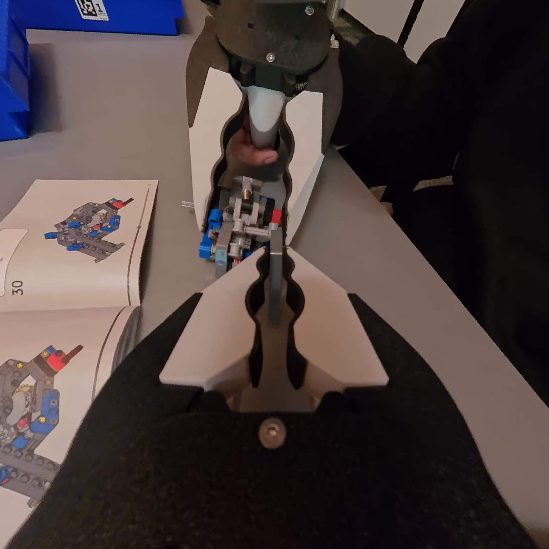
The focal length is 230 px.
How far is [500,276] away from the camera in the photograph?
7.92 inches

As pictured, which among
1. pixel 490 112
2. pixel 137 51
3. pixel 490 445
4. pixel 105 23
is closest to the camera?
pixel 490 445

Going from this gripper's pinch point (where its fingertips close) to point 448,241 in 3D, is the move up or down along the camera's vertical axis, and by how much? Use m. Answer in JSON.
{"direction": "up", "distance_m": 0.021}

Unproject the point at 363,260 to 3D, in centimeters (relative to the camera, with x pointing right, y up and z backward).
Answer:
(8.4, 1.3, -21.6)

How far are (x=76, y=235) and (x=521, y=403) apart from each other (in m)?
0.361

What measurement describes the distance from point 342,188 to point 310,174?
0.397 ft

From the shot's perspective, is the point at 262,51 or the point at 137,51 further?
the point at 137,51

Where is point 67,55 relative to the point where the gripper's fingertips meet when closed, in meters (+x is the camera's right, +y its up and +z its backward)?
(-0.284, 0.286, -0.163)

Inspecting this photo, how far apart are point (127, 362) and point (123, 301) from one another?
120 millimetres

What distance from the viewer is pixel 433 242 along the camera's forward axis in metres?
0.256

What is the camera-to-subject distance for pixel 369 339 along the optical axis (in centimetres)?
7.7

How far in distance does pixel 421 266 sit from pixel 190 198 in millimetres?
234

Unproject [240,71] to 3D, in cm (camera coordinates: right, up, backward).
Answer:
(-2.4, 14.0, -15.9)

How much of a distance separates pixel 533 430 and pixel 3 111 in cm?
50.5

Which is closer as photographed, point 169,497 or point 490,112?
point 169,497

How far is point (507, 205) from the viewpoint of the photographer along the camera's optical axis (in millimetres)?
194

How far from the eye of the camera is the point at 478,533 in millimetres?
38

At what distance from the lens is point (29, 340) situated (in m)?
0.135

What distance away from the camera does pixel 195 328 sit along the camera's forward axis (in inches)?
3.15

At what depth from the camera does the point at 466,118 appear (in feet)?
0.820

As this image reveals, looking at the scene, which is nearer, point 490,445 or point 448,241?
point 490,445

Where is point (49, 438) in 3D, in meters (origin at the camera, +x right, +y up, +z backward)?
(-0.117, -0.085, -0.120)

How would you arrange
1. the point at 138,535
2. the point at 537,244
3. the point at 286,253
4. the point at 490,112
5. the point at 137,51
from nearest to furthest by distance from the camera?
1. the point at 138,535
2. the point at 286,253
3. the point at 537,244
4. the point at 490,112
5. the point at 137,51

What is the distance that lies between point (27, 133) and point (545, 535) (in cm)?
51.8

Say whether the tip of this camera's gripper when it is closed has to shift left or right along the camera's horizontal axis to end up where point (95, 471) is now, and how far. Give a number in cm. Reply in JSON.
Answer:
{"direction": "left", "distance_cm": 3.7}

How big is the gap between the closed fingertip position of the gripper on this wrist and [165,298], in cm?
9.3

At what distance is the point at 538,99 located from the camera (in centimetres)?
17.5
